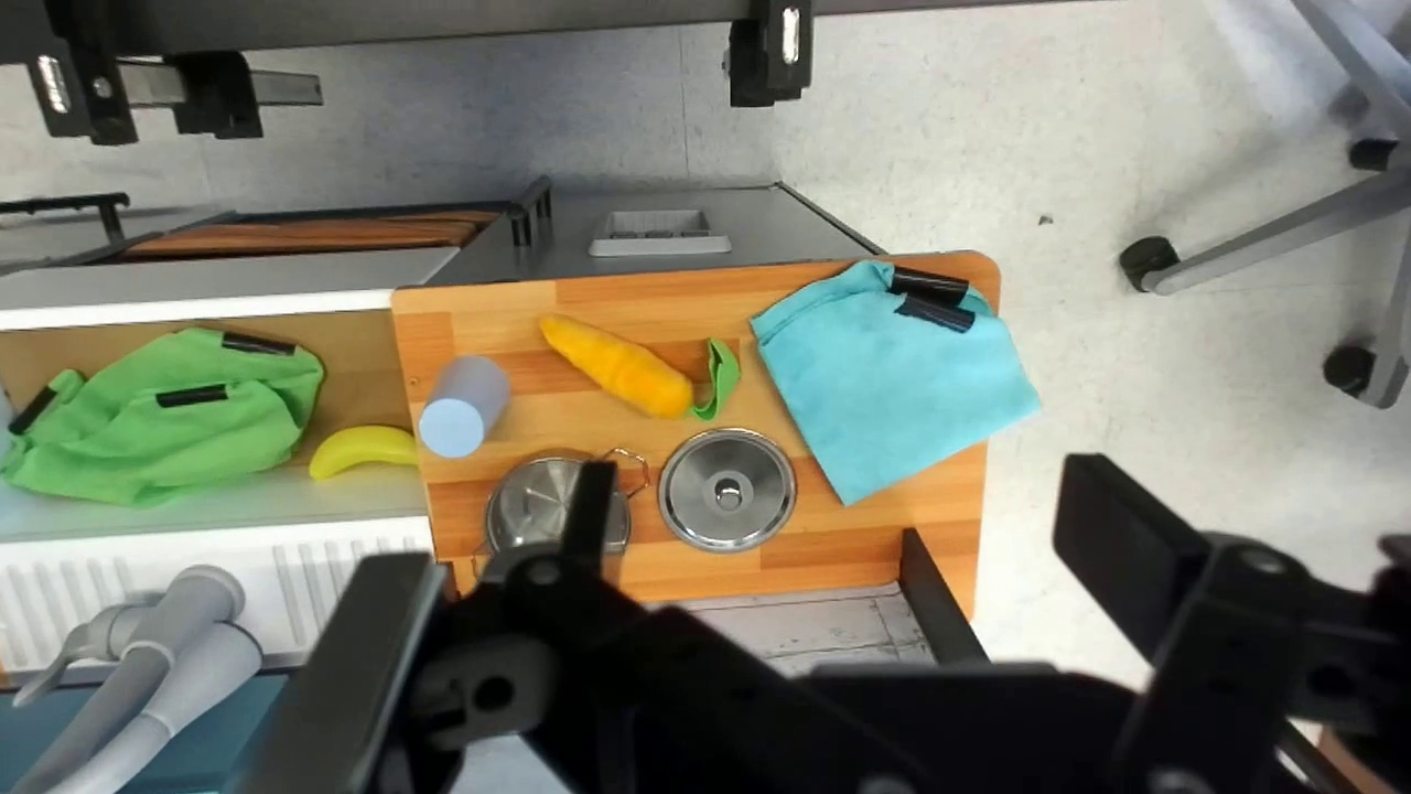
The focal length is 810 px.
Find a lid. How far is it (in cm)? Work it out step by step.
Position in the image: (728, 492)
Opposite edges: (660, 500), (794, 480)
Apparent size = √((794 − 660)² + (500 − 480)²) = 135 px
True size ≈ 9.5 cm
Distance = focal length × true size ÷ apparent size = 810 × 9.5 ÷ 135 = 57.0 cm
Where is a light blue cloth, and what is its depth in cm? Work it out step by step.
Position in the image: (898, 387)
Opposite edges: (791, 416), (991, 312)
Apparent size = √((991 − 791)² + (416 − 312)²) = 225 px
True size ≈ 14.2 cm
Distance = focal length × true size ÷ apparent size = 810 × 14.2 ÷ 225 = 51.1 cm
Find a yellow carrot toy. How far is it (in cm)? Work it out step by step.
Position in the image: (624, 367)
Opposite edges: (539, 321), (692, 406)
Apparent size = √((692 − 539)² + (406 − 321)²) = 175 px
True size ≈ 11.1 cm
Distance = focal length × true size ÷ apparent size = 810 × 11.1 ÷ 175 = 51.4 cm
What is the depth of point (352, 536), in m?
0.59
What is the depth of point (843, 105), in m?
1.01
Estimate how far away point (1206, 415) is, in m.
1.16
